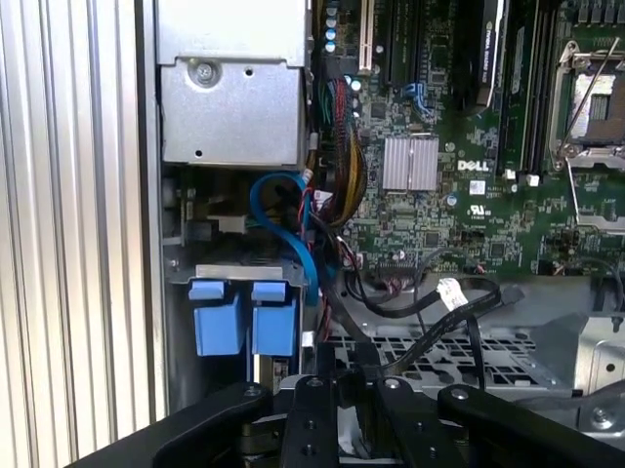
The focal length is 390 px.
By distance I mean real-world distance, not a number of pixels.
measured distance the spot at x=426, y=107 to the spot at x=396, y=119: 2.5 cm
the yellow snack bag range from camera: not in view
